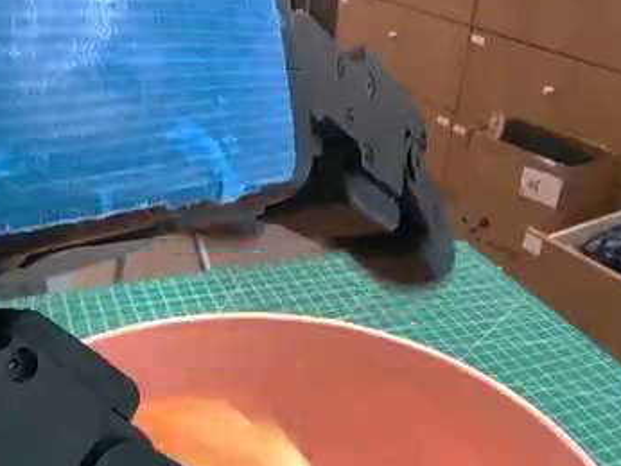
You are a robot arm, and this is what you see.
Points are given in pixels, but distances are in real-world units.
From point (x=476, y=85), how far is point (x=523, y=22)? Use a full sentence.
A straight line from point (x=476, y=85) to point (x=523, y=22) would be 21.9 cm long.
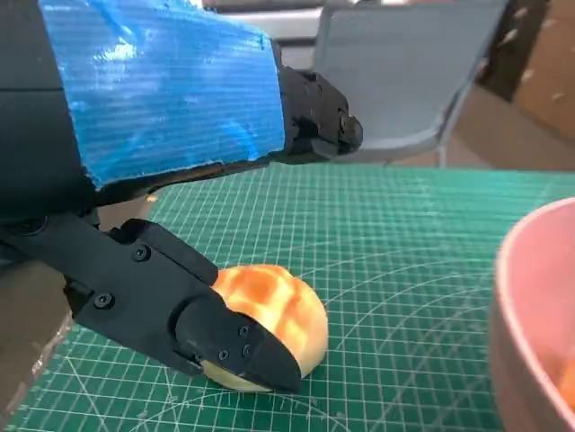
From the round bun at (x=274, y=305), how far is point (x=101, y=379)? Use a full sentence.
A straight line from the round bun at (x=274, y=305) to point (x=101, y=379) would be 10.7 cm long.
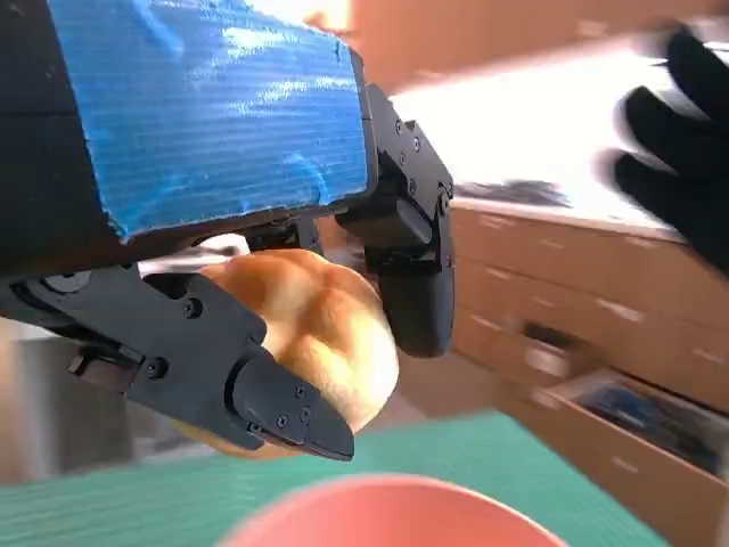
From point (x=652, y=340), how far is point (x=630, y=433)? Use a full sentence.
A straight line from point (x=652, y=340) to point (x=630, y=433) would be 39.9 cm long.
